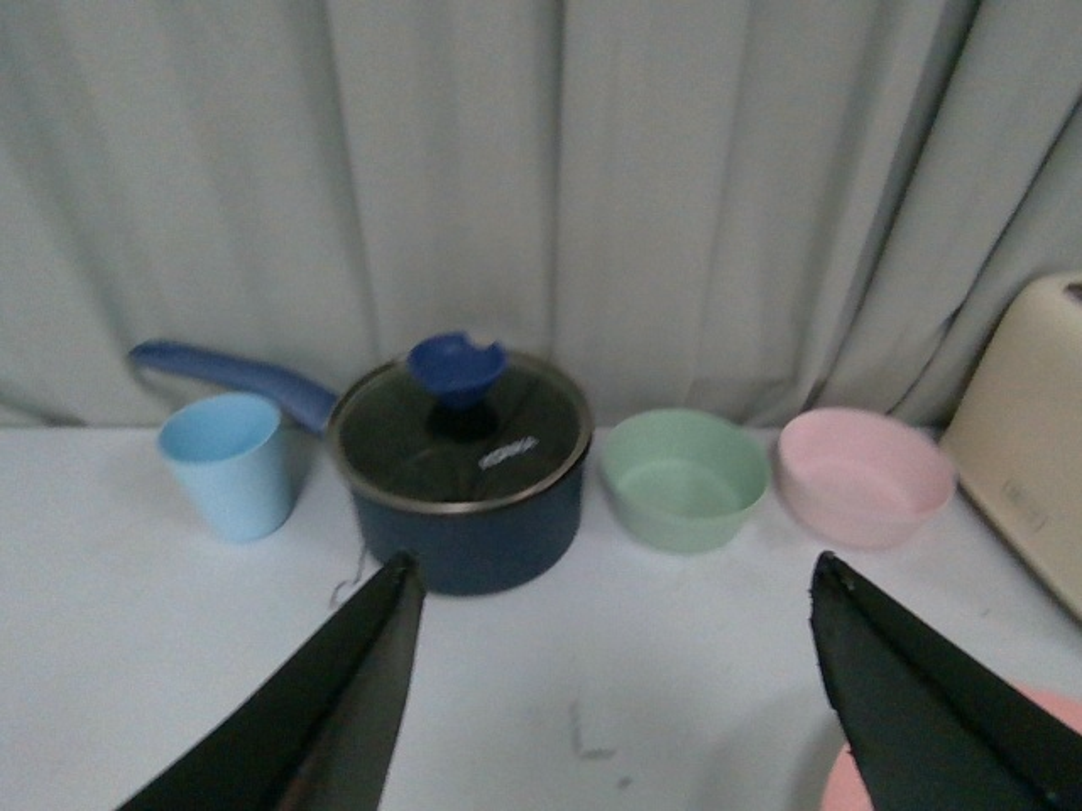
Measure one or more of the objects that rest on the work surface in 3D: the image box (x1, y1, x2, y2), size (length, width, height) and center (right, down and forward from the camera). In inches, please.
green bowl: [600, 409, 771, 552]; [4.6, 4.4, 1.9]; [4.1, 2.4, 19.8] in

